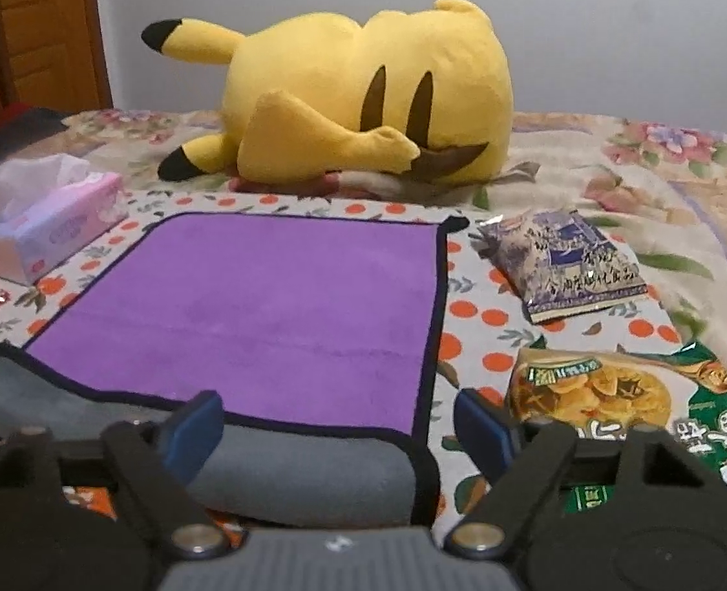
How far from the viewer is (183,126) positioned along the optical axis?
87.9cm

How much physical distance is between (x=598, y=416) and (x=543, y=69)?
1518mm

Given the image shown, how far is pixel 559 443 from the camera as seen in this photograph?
0.281 ft

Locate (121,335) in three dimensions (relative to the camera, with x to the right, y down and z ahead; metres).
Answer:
(-0.174, 0.030, 0.314)

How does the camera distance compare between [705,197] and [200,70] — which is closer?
[705,197]

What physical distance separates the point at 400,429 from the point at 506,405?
0.06 m

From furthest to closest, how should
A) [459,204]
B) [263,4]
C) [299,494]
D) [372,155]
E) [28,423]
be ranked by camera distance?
[263,4], [459,204], [372,155], [28,423], [299,494]

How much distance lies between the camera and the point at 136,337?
314 mm

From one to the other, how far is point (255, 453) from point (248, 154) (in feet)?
1.36

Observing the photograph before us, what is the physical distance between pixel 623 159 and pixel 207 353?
0.70 m

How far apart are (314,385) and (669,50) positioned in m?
1.68

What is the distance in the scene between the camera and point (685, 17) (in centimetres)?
113.4

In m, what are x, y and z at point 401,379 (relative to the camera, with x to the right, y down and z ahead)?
(0.023, 0.050, 0.283)

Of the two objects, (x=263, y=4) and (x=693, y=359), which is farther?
(x=263, y=4)

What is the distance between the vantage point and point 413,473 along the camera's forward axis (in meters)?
0.20

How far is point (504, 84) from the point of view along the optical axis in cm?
51.0

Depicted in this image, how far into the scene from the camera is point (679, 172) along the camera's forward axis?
648 mm

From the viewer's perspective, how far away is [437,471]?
19.6cm

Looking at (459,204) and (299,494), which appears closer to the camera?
(299,494)

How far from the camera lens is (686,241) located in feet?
1.50

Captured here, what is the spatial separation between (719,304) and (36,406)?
1.795 feet

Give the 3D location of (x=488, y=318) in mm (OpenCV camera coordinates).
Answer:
(90, 17, 337)

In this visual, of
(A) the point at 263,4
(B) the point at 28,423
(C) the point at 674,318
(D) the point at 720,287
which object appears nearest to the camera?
(B) the point at 28,423
